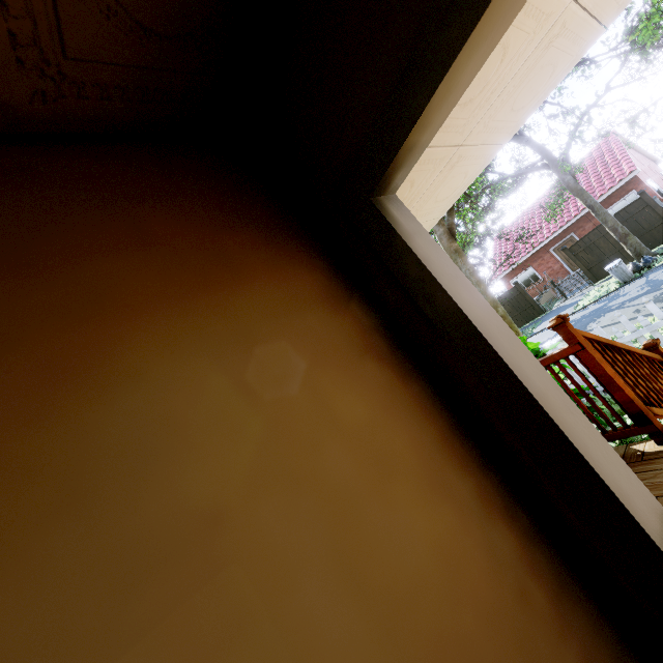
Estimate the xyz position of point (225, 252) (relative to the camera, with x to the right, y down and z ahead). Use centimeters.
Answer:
(-36, -27, 111)

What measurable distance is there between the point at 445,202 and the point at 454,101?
314 centimetres

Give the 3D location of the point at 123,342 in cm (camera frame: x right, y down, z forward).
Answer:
(-53, 3, 84)

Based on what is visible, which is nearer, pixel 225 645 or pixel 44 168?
pixel 225 645

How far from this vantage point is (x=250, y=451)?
32.9 inches

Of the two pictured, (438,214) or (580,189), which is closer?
(438,214)

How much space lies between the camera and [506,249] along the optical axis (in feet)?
90.0

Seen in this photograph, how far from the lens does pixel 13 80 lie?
0.91m

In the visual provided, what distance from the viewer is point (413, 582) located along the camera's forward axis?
2.76 feet

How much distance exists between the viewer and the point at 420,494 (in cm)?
97

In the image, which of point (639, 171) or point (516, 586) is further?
point (639, 171)

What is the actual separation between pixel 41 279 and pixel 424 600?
125 centimetres

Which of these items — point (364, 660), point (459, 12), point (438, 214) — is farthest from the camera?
point (438, 214)

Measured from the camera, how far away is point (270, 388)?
94cm

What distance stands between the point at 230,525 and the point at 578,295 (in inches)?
894

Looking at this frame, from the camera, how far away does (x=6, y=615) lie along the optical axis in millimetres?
551

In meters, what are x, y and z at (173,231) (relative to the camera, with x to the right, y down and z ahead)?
(-0.51, -0.32, 1.07)

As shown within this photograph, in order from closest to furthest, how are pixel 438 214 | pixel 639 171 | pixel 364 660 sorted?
pixel 364 660 < pixel 438 214 < pixel 639 171

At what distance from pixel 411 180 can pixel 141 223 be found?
7.96ft

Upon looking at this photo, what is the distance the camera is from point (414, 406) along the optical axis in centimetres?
112

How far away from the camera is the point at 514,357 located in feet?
3.45

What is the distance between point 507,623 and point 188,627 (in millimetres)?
815

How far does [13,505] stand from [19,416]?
17 cm
